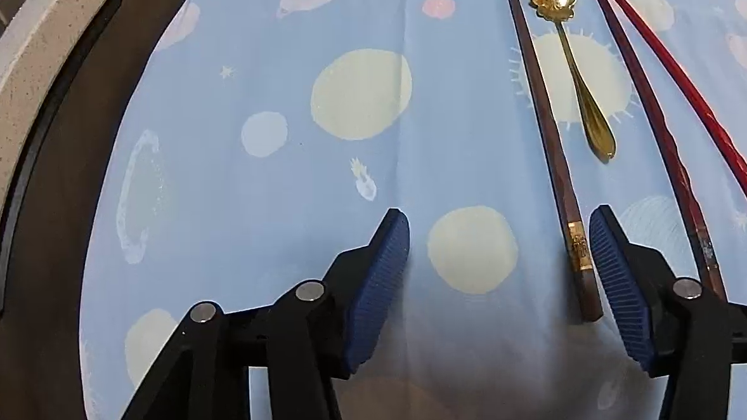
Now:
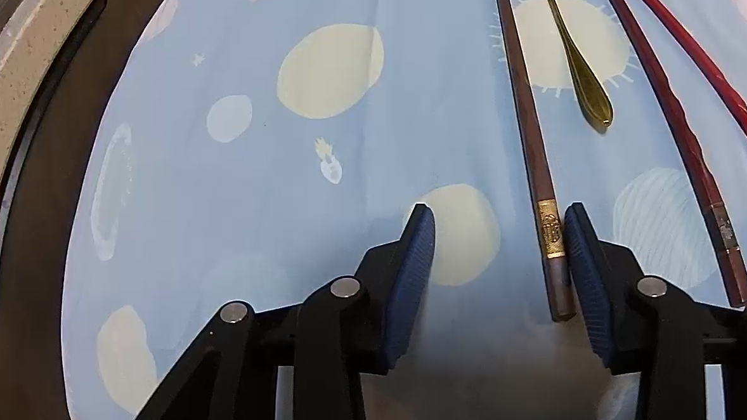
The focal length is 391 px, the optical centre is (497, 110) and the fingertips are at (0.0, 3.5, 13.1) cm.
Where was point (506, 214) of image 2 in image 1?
[525, 233]
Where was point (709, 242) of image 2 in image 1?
[693, 260]
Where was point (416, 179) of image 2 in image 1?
[445, 201]
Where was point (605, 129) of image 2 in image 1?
[608, 160]
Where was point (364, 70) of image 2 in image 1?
[394, 95]
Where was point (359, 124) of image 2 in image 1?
[392, 147]
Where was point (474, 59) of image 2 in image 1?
[496, 93]
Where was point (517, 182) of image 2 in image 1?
[544, 207]
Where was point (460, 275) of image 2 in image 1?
[479, 285]
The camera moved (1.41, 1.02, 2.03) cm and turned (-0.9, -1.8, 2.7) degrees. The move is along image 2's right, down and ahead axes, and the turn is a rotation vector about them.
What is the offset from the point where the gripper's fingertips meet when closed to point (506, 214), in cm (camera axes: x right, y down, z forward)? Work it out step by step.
Same point in image 1: (525, 233)
Lens distortion: small
Without the rotation = (525, 233) rotated by (0.9, 1.8, -2.7) degrees = (543, 225)
Parallax in x = 543 − 506 = 37 px
Pixels from centre = 543 − 497 = 46 px
Depth = (focal length × move right − pixels from centre × move ahead) ÷ parallax = (391 × 1.41 − 46 × 2.03) ÷ 37 = (551.31 − 93.38) ÷ 37 = 457.93 ÷ 37 = 12.4 cm
Right of the camera = (x − centre x) × depth ÷ focal length = (506 − 497) × 12.4 ÷ 391 = 0.3 cm
Down from the camera = (y − centre y) × depth ÷ focal length = (214 − 110) × 12.4 ÷ 391 = 3.3 cm
From the fingertips = (right, down, depth) − fingertips = (0.3, 3.3, 12.4) − (0.0, 3.5, 13.1) = (0.3, -0.2, -0.7) cm
Between the fingers? yes
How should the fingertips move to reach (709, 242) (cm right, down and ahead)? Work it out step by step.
Same point in image 1: (693, 260)
Lens distortion: too large to triangulate
Estimated depth ≈ 12.1 cm
Right of the camera ≈ 7.7 cm
Down from the camera ≈ 4.8 cm
From the fingertips = (right, down, depth) − fingertips = (7.7, 4.8, 12.1) − (0.0, 3.5, 13.1) = (7.7, 1.3, -1.0) cm
Between the fingers? no
